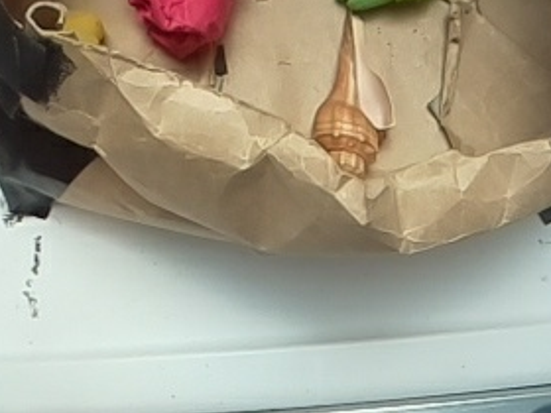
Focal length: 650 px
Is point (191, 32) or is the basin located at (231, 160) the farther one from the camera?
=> Point (191, 32)
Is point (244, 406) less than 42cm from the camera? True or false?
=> True
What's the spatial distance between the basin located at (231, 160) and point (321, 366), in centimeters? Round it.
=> 14cm
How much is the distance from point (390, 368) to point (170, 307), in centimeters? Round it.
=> 10cm
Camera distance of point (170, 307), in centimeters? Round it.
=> 28cm
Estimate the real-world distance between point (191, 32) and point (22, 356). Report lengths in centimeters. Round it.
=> 16cm
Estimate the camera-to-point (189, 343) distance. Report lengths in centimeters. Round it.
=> 28cm
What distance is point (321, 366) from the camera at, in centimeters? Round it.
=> 28cm
